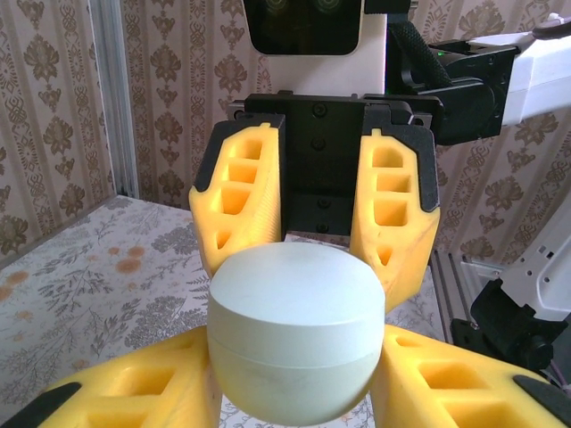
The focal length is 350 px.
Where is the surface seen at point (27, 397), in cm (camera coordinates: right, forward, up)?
(-29.2, 38.5, -20.4)

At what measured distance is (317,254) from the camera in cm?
8.5

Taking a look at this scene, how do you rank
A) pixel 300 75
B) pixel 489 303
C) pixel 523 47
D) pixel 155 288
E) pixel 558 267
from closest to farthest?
1. pixel 300 75
2. pixel 523 47
3. pixel 558 267
4. pixel 489 303
5. pixel 155 288

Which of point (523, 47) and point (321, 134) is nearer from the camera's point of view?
point (321, 134)

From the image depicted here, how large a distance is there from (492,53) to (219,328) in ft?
0.767

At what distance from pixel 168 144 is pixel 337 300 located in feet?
2.605

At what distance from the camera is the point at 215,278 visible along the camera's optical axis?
7.7 cm

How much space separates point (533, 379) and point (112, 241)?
2.291 ft

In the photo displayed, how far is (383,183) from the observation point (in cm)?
11.7

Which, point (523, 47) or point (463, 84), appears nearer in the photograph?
point (463, 84)

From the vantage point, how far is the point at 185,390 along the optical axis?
6.1 centimetres

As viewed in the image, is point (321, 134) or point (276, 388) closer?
point (276, 388)

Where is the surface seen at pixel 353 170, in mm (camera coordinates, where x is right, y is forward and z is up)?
(29, 155, 20)

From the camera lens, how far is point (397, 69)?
0.207 metres

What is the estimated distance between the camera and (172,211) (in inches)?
30.12

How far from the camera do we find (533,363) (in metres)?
0.390

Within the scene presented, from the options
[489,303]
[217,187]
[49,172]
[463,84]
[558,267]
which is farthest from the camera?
[49,172]

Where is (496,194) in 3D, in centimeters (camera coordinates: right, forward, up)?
(39.9, 66.2, 3.8)

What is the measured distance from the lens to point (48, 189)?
2.150 ft

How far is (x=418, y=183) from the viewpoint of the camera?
0.368 ft

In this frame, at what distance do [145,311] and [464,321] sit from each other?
0.498m

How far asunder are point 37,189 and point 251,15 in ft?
2.218

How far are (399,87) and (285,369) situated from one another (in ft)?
0.634
